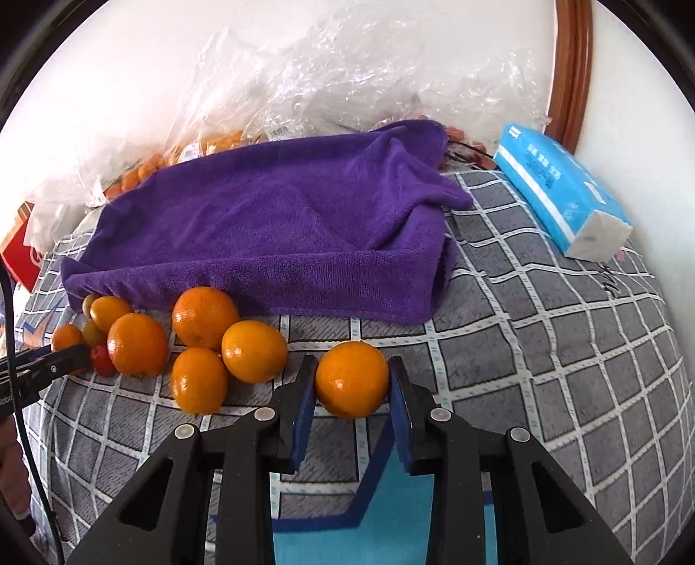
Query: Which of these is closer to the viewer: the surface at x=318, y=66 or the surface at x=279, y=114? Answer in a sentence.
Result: Between the surface at x=318, y=66 and the surface at x=279, y=114, the one that comes first in depth is the surface at x=318, y=66.
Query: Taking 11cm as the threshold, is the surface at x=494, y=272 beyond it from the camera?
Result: Yes
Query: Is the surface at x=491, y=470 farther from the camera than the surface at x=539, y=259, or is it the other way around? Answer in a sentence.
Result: Of the surface at x=491, y=470 and the surface at x=539, y=259, the more remote from the camera is the surface at x=539, y=259.
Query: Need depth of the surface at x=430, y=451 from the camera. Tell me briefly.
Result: Measured from the camera, the surface at x=430, y=451 is 7cm away.
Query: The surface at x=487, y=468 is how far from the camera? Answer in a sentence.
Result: From the viewpoint of this photo, the surface at x=487, y=468 is 6cm away.
